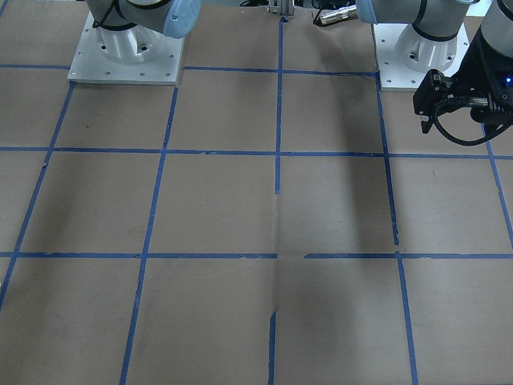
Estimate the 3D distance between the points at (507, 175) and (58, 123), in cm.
100.3
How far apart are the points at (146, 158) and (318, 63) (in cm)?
47.7
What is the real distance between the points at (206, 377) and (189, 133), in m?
0.513
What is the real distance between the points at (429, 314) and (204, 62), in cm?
78.4
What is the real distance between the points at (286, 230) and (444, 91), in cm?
44.4
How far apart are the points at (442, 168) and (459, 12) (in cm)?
34.1
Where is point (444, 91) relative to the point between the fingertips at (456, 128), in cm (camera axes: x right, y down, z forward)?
-4.3, -3.4, -8.5
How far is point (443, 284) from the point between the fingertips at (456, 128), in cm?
34.1
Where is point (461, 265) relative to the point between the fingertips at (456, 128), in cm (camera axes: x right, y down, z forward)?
8.7, 23.4, 23.4
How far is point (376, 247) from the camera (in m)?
0.869
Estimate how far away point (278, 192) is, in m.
0.927
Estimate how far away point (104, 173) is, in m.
0.925
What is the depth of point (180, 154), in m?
0.956
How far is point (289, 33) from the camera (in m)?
1.156
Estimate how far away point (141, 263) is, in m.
0.832
